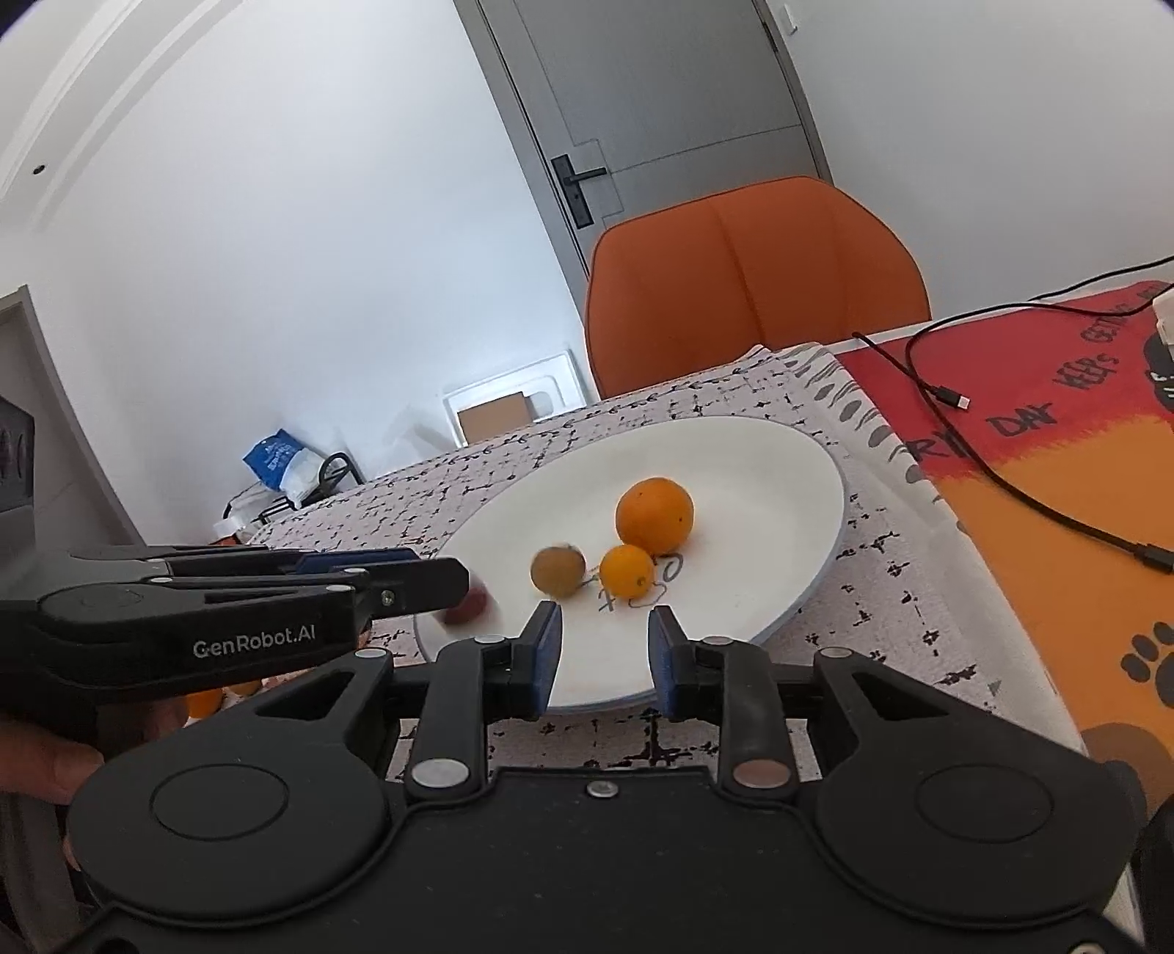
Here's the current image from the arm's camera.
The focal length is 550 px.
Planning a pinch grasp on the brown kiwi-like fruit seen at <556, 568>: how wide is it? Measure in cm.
2.6
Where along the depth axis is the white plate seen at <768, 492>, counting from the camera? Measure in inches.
10.2
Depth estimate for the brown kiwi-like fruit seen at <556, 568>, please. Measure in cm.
25.6
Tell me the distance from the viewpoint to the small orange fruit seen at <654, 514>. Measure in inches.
10.0
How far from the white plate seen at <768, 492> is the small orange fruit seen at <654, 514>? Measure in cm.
5.8
